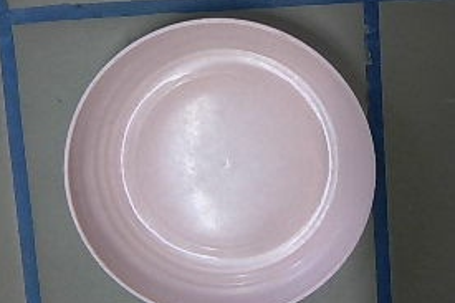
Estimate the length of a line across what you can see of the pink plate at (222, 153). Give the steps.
Physical span ≈ 20.7 cm
Opposite edges: (65, 168), (373, 168)
Apparent span = 373 − 65 = 308 px
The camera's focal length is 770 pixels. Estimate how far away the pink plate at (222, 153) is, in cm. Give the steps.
Depth = focal length × physical span ÷ apparent span = 770 × 20.7 ÷ 308 = 51.8 cm
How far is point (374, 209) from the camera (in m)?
0.54
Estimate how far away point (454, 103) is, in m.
0.53
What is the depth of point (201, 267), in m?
0.54
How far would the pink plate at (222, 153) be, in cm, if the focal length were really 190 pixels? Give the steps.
Depth = focal length × physical span ÷ apparent span = 190 × 20.7 ÷ 308 = 12.8 cm
